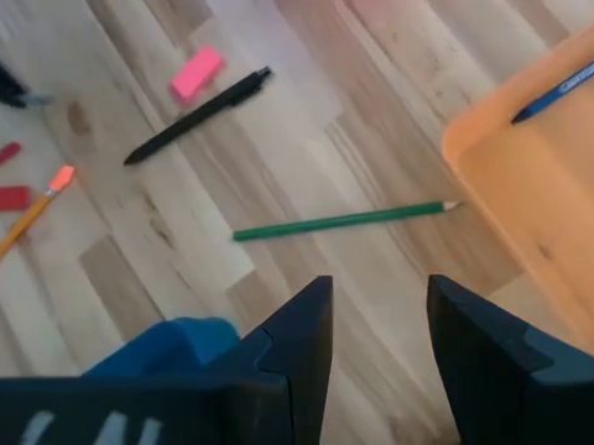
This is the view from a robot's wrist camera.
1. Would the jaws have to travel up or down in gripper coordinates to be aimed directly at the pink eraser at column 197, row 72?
up
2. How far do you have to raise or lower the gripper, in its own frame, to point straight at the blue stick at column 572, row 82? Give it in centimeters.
up 5 cm
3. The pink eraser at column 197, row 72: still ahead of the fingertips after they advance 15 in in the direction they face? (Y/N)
N
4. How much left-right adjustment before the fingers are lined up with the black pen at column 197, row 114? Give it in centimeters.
left 13 cm
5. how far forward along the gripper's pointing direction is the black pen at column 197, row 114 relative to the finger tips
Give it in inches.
9 in
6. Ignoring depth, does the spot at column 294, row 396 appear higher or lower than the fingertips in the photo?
lower
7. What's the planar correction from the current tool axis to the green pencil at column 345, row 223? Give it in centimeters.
left 1 cm, then down 5 cm
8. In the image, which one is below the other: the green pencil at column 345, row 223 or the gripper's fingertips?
the gripper's fingertips
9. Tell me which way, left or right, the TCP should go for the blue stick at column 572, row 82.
right
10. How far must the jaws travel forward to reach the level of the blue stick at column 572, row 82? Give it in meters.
0.19 m
